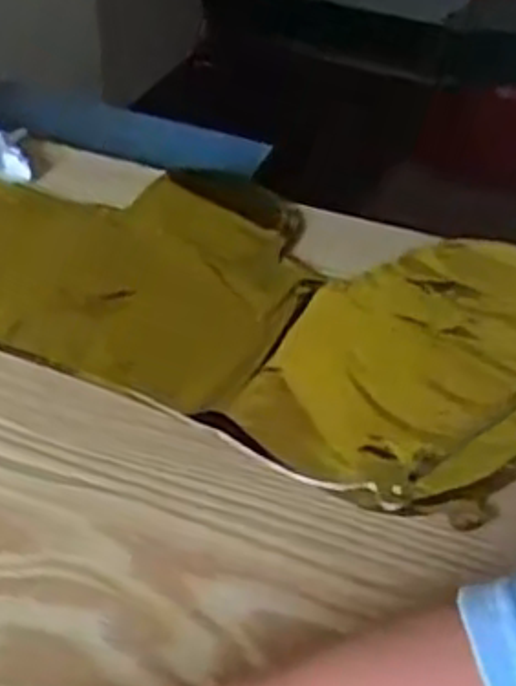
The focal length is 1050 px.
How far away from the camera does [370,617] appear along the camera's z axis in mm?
431

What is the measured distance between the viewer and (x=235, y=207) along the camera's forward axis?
675mm

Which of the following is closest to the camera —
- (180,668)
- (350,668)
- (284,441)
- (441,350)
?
(350,668)

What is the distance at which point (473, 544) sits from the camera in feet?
1.511

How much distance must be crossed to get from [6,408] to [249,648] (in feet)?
0.588

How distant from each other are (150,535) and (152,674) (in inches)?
2.77

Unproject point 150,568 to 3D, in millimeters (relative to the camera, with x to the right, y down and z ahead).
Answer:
(-46, 98, 446)

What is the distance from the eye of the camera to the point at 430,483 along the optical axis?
0.488 m

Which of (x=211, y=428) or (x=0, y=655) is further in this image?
(x=211, y=428)

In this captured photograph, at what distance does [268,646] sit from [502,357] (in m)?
0.216

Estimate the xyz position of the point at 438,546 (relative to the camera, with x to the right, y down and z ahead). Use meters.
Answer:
(0.080, 0.090, 0.461)

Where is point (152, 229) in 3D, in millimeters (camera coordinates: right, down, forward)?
(-63, -67, 629)

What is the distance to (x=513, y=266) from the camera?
61.0cm

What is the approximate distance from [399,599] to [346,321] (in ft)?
0.580

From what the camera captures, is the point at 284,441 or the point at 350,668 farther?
the point at 284,441

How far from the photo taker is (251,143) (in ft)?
2.503

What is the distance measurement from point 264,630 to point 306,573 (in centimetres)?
3.4

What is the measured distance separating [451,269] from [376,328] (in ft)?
0.224

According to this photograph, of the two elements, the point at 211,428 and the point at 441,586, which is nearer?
the point at 441,586

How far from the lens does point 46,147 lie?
699mm

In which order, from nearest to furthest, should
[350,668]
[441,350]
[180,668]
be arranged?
1. [350,668]
2. [180,668]
3. [441,350]

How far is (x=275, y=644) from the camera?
0.421m

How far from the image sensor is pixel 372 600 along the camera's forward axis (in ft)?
1.436
